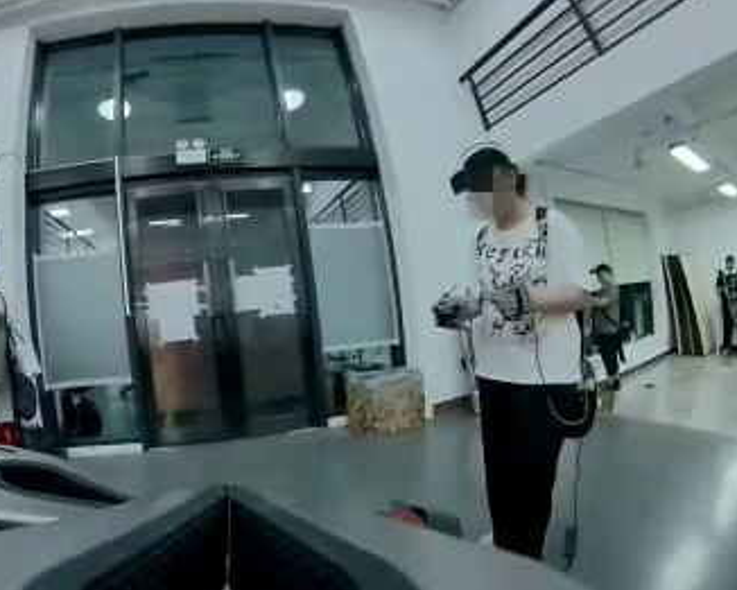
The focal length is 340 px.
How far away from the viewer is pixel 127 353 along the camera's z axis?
2.422 meters

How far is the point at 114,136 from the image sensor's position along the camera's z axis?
8.346ft

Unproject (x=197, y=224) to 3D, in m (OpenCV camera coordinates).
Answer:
(-1.488, -0.669, 2.797)

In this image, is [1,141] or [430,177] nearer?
[1,141]

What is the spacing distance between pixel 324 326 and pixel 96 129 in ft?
9.995

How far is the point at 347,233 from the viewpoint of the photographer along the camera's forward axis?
3.528m

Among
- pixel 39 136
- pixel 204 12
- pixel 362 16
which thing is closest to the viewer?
pixel 39 136

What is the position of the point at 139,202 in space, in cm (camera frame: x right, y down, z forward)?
(-199.0, -90.3, 256.8)

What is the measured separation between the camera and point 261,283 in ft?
9.914

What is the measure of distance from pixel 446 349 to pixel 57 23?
208.62 inches

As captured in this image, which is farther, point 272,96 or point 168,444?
point 272,96

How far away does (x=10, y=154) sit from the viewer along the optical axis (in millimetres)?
1765

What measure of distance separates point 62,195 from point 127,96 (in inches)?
50.77

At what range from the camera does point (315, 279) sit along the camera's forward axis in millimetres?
3294

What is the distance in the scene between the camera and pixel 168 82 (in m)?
2.877

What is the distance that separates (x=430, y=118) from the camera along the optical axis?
3.757m

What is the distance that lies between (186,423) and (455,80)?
481.7cm

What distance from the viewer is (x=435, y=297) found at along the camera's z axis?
3.524 metres

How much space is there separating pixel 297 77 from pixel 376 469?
390.7 cm

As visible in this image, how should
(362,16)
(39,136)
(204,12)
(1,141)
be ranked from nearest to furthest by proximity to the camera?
(1,141) → (39,136) → (204,12) → (362,16)

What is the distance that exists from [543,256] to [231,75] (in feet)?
11.722

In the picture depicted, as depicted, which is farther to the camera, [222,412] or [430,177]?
[430,177]

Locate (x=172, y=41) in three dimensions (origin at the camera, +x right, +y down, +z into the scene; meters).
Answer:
(-1.886, -2.928, 2.937)
